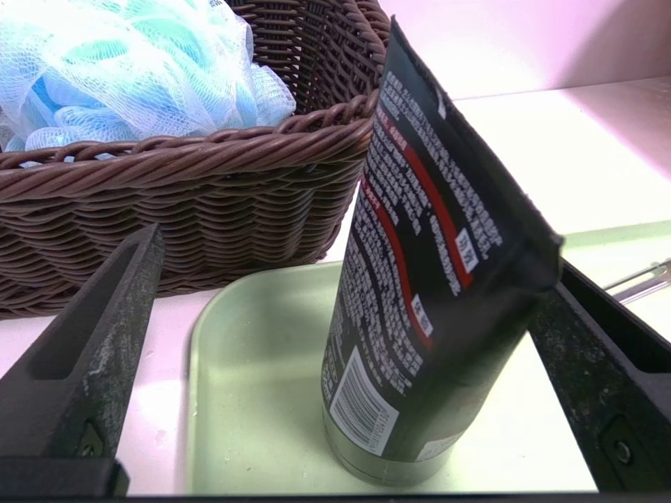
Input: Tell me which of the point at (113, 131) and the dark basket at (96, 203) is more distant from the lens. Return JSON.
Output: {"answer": "point at (113, 131)"}
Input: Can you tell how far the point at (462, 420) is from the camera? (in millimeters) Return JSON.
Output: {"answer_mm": 104}
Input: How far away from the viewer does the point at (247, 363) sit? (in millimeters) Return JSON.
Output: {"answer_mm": 184}
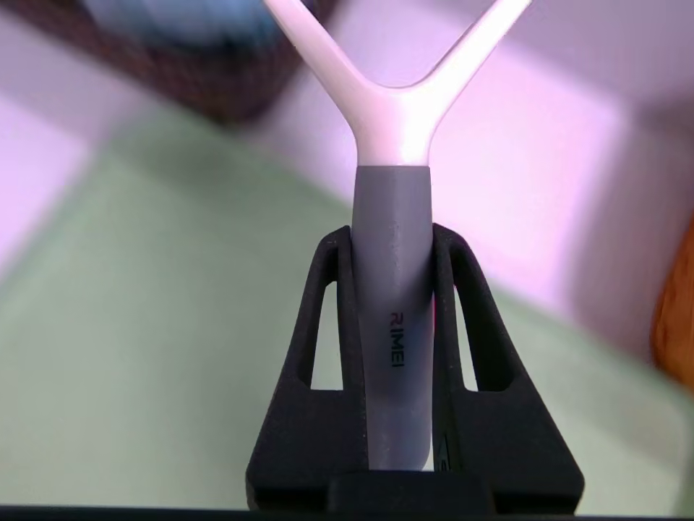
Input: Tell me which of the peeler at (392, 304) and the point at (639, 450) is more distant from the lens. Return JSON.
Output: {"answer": "point at (639, 450)"}
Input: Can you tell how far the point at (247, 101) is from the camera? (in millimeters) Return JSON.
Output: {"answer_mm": 292}
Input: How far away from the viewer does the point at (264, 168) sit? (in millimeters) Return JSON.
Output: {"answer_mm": 278}
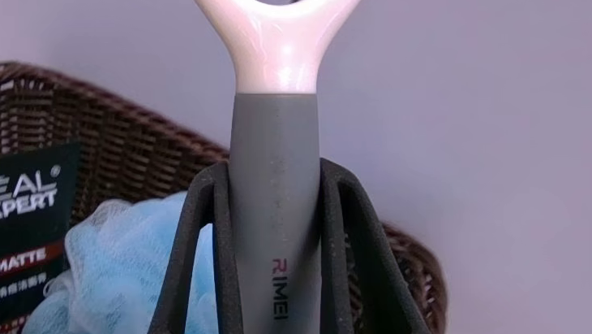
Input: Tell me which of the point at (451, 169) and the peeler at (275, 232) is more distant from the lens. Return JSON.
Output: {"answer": "point at (451, 169)"}
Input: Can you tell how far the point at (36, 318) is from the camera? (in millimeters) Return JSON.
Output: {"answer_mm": 209}
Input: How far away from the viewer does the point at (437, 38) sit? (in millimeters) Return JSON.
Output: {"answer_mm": 232}
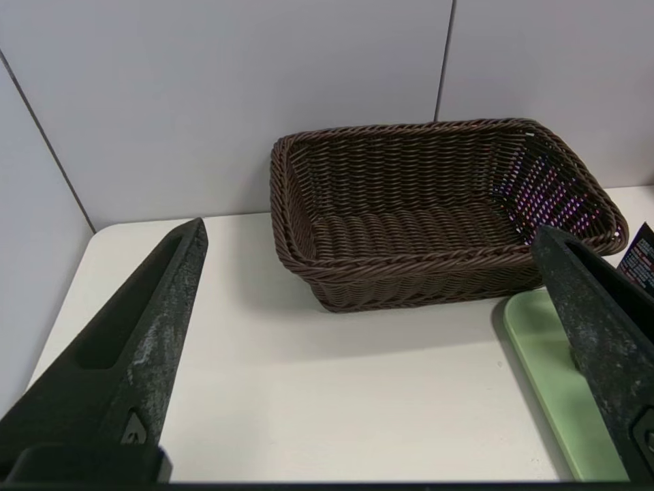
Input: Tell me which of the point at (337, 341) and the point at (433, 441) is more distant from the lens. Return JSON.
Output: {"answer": "point at (337, 341)"}
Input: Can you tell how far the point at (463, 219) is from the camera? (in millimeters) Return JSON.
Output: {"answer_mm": 502}
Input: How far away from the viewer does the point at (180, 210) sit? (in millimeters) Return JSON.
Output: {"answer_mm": 526}
